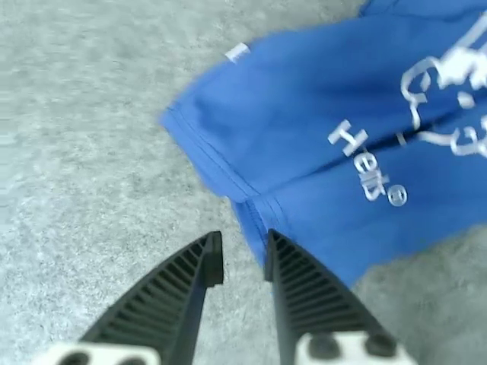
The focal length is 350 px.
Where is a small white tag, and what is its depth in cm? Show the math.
Location: (237, 51)
Endpoints: (228, 59), (247, 45)
Apparent size = √((247 − 228)² + (59 − 45)²) = 24 px
Real size ≈ 1.4 cm
Depth = focal length × real size / apparent size = 350 × 1.4 / 24 = 20.4 cm
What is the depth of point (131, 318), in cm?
8.8
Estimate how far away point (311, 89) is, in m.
0.21
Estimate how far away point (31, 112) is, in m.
0.23
